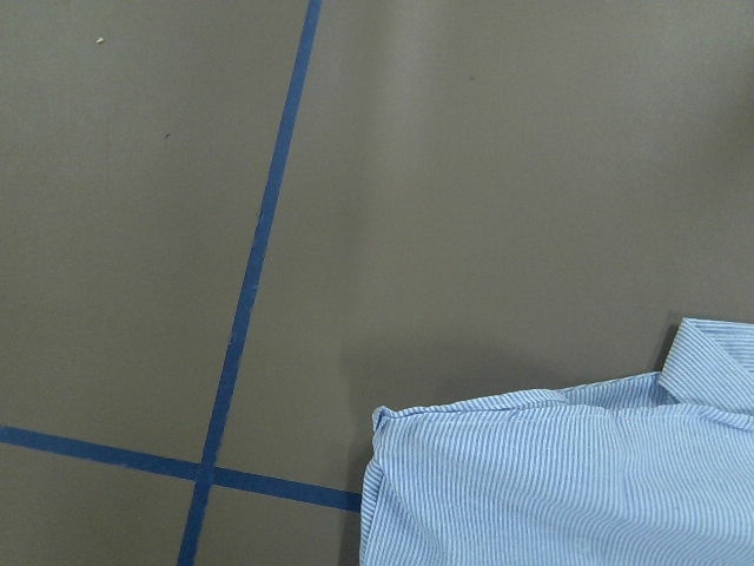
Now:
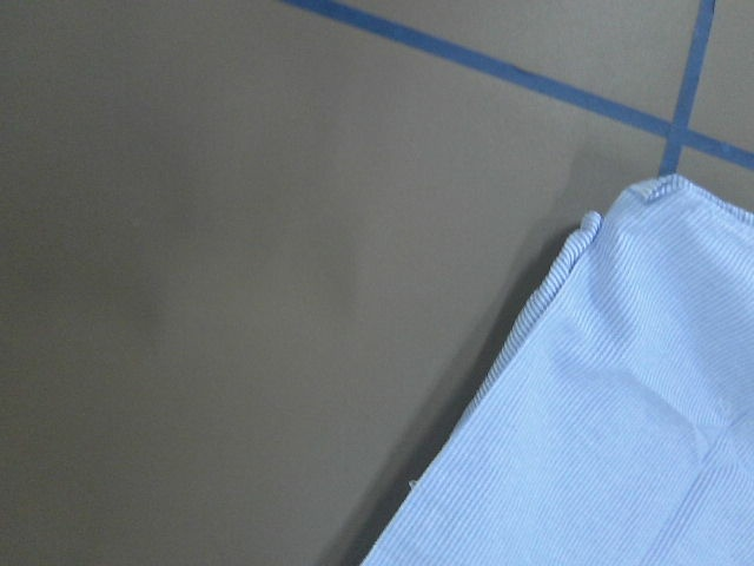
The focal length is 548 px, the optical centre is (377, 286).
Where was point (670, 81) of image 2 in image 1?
out of view
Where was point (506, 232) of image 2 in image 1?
out of view
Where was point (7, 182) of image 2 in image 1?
out of view
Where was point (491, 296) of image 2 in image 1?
out of view
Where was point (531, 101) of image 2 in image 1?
out of view
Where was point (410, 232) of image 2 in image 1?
out of view
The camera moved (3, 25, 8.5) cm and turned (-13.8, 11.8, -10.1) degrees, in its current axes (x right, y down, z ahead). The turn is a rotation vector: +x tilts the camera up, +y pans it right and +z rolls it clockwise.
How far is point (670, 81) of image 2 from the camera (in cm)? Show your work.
In image 1: out of view, so can't triangulate
Estimated depth ≈ 28.6 cm
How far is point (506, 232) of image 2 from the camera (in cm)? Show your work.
In image 1: out of view, so can't triangulate
Estimated depth ≈ 26.8 cm
